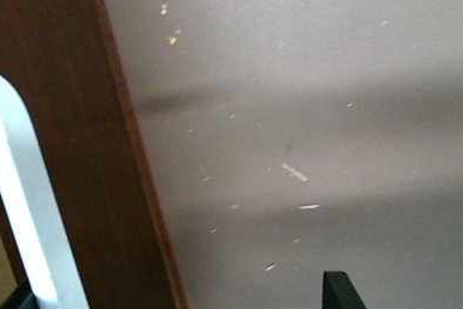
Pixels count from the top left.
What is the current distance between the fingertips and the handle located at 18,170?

Around 0.076m

